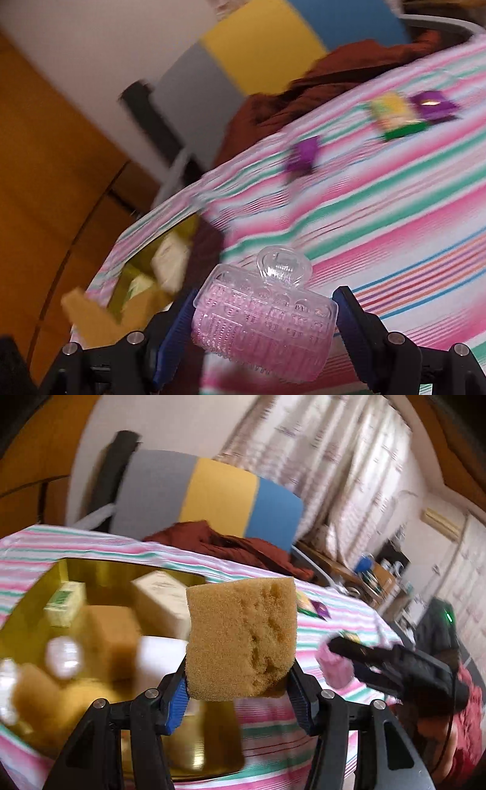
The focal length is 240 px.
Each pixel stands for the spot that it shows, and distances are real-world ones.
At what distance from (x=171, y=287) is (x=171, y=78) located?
0.99m

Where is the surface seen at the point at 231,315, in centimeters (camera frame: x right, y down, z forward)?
(-0.6, 5.0, 9.4)

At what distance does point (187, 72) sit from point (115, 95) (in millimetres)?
589

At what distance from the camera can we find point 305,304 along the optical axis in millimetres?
96

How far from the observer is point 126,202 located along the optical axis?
1257 mm

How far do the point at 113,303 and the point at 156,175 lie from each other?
1285mm

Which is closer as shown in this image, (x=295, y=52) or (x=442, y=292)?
(x=442, y=292)

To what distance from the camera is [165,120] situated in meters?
1.08

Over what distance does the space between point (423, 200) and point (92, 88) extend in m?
1.64

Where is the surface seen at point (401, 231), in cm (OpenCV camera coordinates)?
(12.8, 2.5, 16.5)

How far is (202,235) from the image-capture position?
29.8 cm

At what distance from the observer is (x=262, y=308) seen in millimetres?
95

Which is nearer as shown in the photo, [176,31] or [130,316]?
[130,316]

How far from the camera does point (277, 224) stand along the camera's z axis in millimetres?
283

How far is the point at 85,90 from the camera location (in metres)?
1.18

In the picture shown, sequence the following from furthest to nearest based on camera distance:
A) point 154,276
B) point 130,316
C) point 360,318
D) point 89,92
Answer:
point 89,92
point 154,276
point 130,316
point 360,318

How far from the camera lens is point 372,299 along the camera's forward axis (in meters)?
0.14

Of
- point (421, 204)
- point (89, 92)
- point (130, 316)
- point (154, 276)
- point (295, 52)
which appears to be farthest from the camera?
point (89, 92)

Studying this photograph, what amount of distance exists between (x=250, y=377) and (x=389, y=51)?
0.67 metres

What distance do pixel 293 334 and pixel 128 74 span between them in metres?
1.47

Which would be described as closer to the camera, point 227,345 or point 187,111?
point 227,345

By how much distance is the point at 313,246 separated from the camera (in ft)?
0.72

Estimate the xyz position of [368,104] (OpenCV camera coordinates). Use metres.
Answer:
(0.177, -0.139, 0.298)
